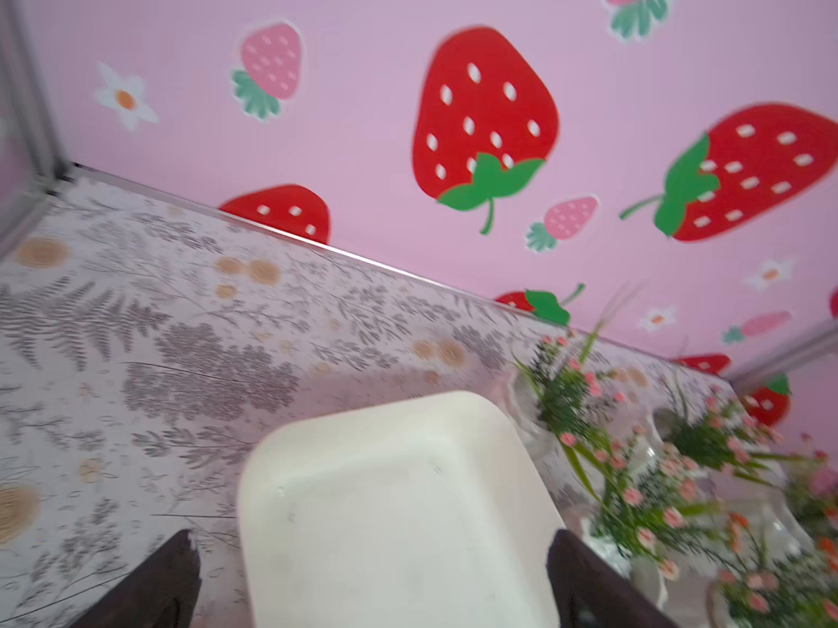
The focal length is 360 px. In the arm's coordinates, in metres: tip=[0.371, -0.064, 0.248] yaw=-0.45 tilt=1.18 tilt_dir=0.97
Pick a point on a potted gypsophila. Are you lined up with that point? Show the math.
Potted gypsophila: pixel (783, 603)
Where the gripper would land if it went straight down: (271, 615)
Gap right in the image ≈ 0.380 m
Gap up in the image ≈ 0.006 m
Image right, in the arm's axes = (cos(yaw), sin(yaw)) = (cos(-0.45), sin(-0.45)) = (0.900, -0.435)
Image up, in the arm's axes = (-sin(yaw), cos(yaw)) = (0.435, 0.900)
Move = gap right × image right + gap up × image up = 0.380 × (0.900, -0.435) + 0.006 × (0.435, 0.900) = (0.345, -0.160) m
New position = tip + move = (0.371, -0.064) + (0.345, -0.160) = (0.716, -0.224) m
Length of the move = √(0.345² + (-0.160)²) = 0.380 m
Lined up (within 0.02 m)? 0.380 ≥ 0.02, so no
